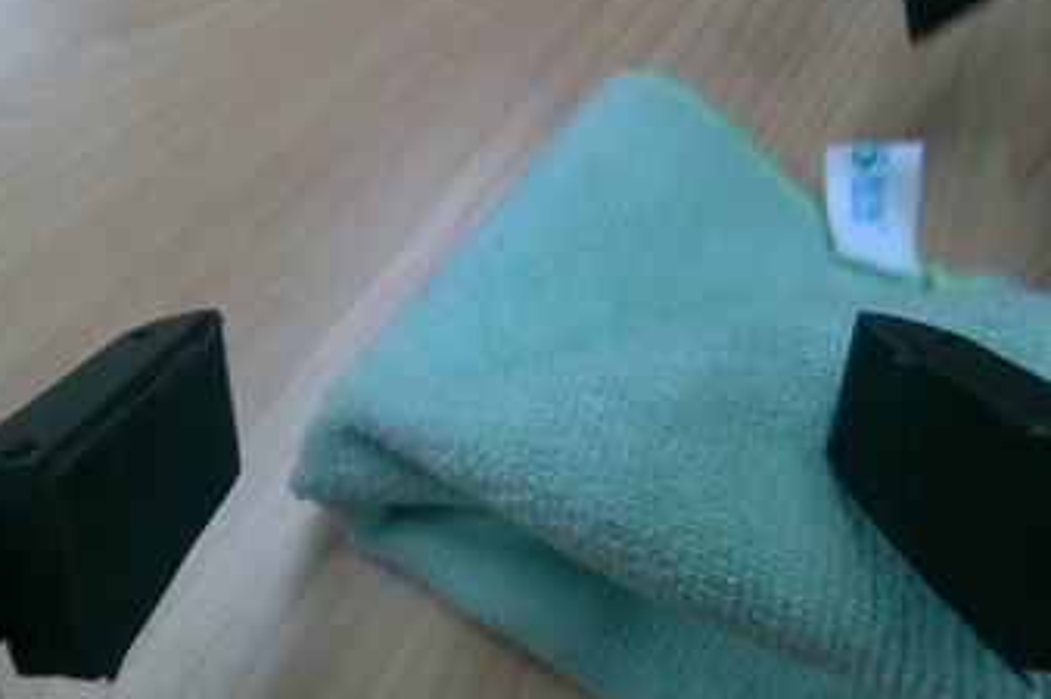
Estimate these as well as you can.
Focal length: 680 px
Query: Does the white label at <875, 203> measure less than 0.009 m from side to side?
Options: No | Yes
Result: No
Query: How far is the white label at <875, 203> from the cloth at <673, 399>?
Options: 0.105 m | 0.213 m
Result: 0.105 m
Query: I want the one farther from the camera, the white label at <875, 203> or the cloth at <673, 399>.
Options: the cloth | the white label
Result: the white label
